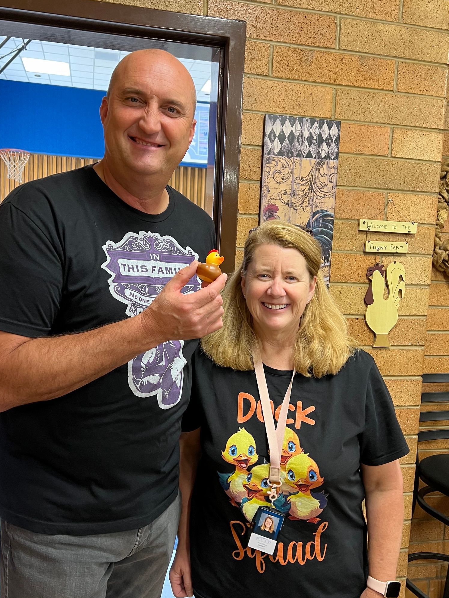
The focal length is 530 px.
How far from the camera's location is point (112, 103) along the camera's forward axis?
123cm

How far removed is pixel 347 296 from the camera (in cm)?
195

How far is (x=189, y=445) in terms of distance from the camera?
1453 mm

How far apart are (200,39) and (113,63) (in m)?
5.53

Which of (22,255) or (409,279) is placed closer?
(22,255)

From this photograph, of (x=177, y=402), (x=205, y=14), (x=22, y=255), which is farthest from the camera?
(x=205, y=14)

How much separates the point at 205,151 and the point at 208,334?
573 centimetres

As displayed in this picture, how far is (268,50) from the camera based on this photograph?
178 centimetres

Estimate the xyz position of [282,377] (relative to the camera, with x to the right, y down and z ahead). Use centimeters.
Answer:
(14, 20, 132)

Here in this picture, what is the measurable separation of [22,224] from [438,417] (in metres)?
2.05

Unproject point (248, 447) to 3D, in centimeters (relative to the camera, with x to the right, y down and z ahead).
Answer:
(6, 35, 126)

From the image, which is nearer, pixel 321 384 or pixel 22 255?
pixel 22 255

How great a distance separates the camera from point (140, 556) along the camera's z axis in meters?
1.32

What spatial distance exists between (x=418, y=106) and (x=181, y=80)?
109 cm

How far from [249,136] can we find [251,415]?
98 cm

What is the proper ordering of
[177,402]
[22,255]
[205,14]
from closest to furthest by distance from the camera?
[22,255], [177,402], [205,14]

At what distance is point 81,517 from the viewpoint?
117 centimetres

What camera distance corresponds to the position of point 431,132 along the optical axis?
1978 mm

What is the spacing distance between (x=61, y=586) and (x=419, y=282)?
1.56 metres

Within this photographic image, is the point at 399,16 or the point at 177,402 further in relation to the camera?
the point at 399,16

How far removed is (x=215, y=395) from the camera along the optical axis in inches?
52.4

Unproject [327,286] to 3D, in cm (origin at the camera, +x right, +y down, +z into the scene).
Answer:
(38, -4, 195)

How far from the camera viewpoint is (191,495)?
1448 mm
